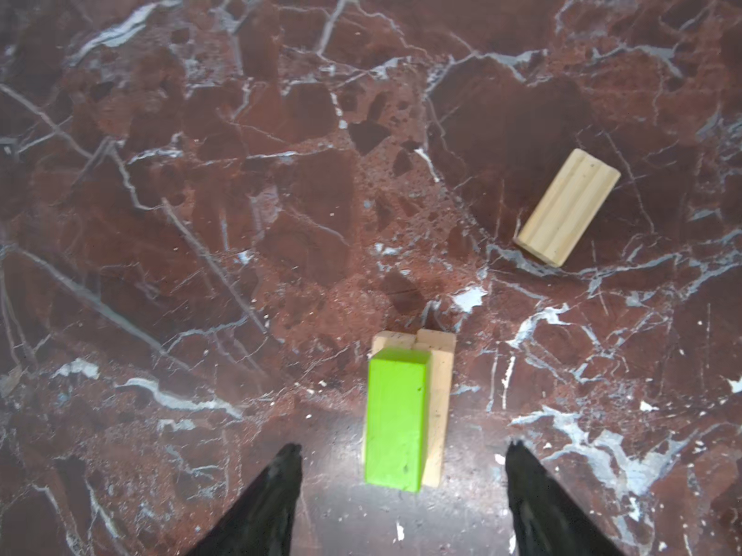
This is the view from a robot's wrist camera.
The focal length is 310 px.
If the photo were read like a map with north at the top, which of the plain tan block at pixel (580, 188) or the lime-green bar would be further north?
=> the plain tan block
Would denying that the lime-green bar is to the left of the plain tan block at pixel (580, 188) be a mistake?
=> yes
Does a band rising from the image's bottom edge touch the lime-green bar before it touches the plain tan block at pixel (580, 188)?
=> yes
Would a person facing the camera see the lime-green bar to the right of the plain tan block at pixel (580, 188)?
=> yes
